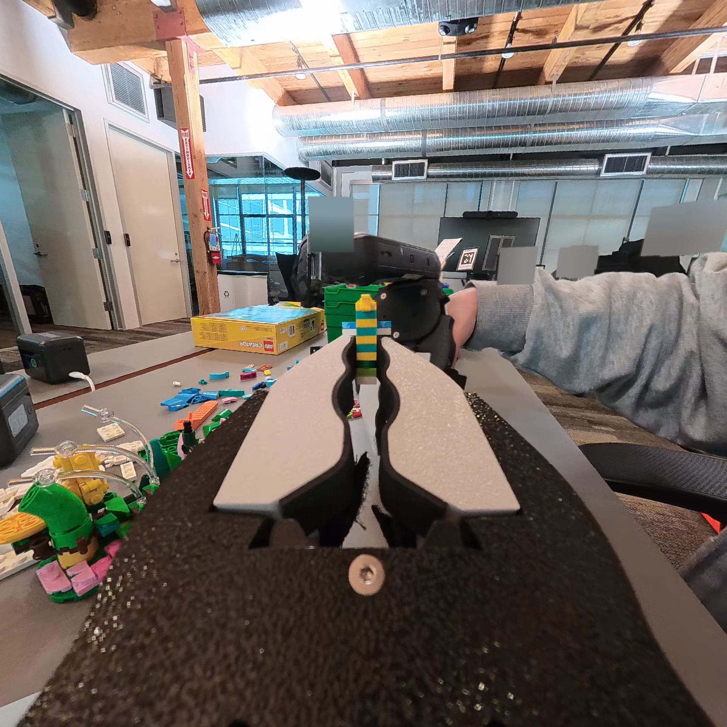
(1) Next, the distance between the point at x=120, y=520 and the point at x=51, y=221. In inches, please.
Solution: around 207.1 in
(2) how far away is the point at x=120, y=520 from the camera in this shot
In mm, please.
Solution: around 179 mm
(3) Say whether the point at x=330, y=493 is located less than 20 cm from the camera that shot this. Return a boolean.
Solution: true
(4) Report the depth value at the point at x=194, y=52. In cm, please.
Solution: around 298.2 cm
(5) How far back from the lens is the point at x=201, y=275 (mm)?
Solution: around 3477 mm
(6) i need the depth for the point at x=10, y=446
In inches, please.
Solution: around 9.8 in
